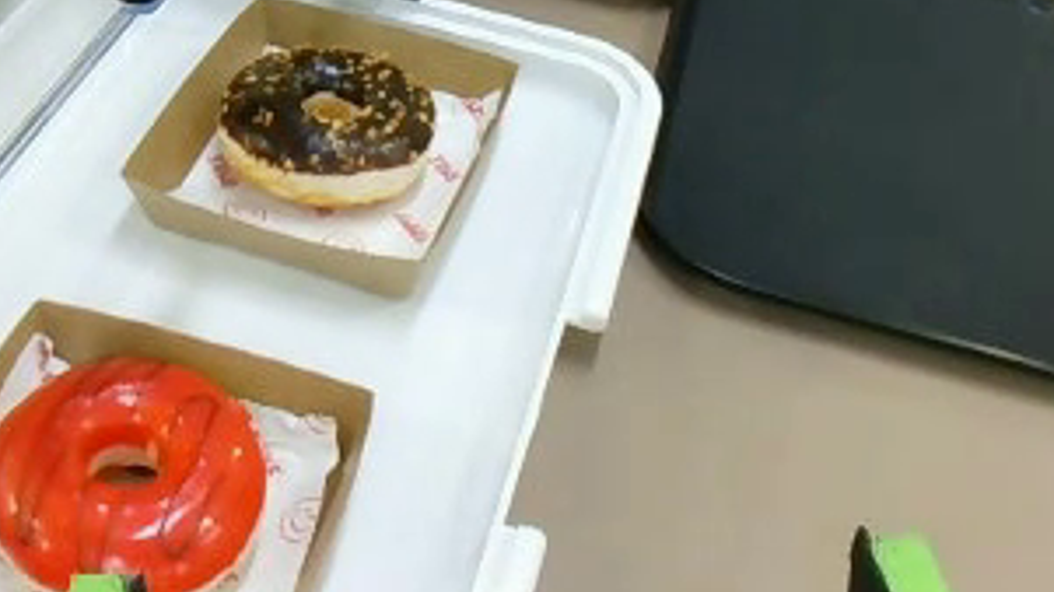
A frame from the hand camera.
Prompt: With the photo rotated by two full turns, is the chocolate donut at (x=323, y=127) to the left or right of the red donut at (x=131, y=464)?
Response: Right

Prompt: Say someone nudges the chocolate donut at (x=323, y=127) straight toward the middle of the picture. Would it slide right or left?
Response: Right

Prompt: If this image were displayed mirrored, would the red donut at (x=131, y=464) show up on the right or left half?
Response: Right

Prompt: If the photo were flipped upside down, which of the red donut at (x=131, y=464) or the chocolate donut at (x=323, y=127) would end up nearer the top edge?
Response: The red donut

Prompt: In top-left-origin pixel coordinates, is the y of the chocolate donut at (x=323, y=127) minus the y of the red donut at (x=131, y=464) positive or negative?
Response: Negative

